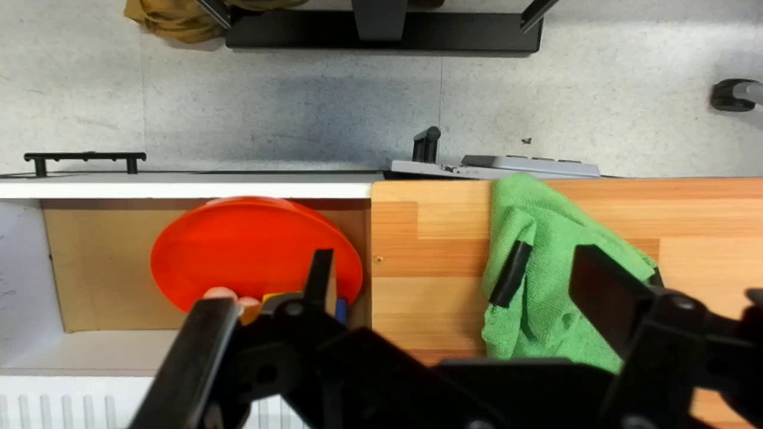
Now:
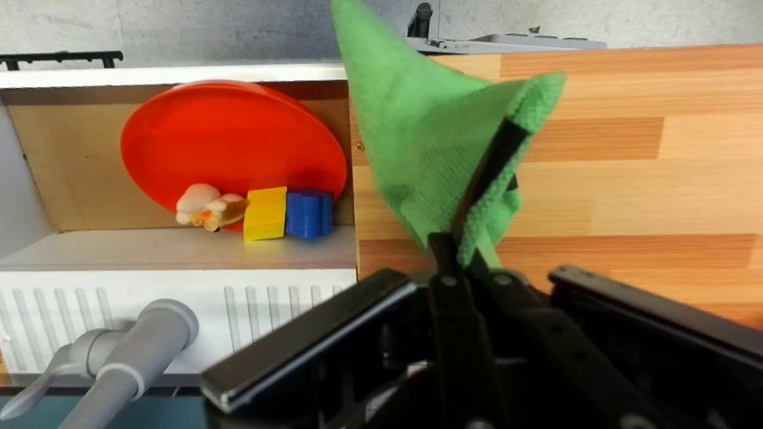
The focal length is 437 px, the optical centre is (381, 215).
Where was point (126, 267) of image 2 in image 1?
[139, 372]
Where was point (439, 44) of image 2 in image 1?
[452, 169]
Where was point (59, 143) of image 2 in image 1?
[86, 245]
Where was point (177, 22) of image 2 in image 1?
[197, 126]
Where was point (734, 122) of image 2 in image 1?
[724, 245]
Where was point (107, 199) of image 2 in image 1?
[123, 300]
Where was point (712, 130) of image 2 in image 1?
[705, 252]
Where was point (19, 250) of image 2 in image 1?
[30, 351]
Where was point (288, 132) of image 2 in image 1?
[310, 242]
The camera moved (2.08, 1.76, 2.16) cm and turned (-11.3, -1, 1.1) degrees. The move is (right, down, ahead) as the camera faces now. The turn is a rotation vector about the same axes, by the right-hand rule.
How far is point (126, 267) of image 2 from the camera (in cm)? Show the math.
In image 1: (139, 372)
Lens distortion: small
Corrected for the turn = (139, 372) rotated by (11.3, 1, -1.1) degrees = (163, 283)
Shift in x = 163 − 126 = 37 px
Pixels from centre = 163 − 381 = -218 px
Depth = (focal length × move right − pixels from centre × move ahead) ÷ shift = (437 × 2.08 − (-218) × 2.16) ÷ 37 = (908.96 − (-470.88)) ÷ 37 = 1379.84 ÷ 37 = 37.3 cm
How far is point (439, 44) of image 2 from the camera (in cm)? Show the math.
In image 1: (452, 169)
Lens distortion: small
Corrected for the turn = (452, 169) rotated by (11.3, 1, -1.1) degrees = (461, 77)
Shift in y = 77 − 44 = 33 px
Pixels from centre = 77 − 215 = -138 px
Depth = (focal length × move down − pixels from centre × move ahead) ÷ shift = (437 × 1.76 − (-138) × 2.16) ÷ 33 = (769.12 − (-298.08)) ÷ 33 = 1067.2 ÷ 33 = 32.3 cm
